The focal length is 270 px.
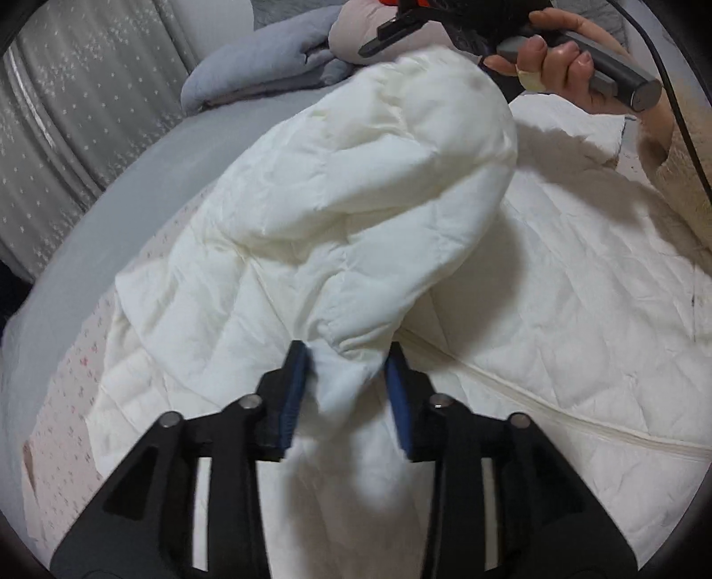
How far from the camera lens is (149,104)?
1143 millimetres

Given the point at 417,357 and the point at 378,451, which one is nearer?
the point at 378,451

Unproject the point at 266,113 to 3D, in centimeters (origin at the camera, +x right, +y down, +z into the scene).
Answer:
(-16.4, -35.7, 47.9)

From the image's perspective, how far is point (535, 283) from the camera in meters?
0.128

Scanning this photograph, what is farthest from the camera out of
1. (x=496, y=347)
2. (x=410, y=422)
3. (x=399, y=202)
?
(x=496, y=347)

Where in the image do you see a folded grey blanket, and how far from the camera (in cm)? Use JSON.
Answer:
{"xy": [267, 58], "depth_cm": 46.8}

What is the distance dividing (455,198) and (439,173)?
11 millimetres

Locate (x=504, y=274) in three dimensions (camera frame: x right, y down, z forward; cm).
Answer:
(9.2, -0.5, 13.7)

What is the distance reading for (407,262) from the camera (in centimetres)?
9.6

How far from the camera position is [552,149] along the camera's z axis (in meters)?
0.194

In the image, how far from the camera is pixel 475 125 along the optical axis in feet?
0.249

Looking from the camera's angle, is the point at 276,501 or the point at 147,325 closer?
the point at 276,501

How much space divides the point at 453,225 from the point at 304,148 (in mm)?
69

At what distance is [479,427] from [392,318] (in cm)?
5.0

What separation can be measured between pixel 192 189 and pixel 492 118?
398 mm

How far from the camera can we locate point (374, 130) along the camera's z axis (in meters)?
0.088

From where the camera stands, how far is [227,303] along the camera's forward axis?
0.513 feet

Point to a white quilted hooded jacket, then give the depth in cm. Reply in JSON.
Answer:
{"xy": [556, 290], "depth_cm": 12.1}

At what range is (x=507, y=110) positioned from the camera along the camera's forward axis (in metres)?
0.081
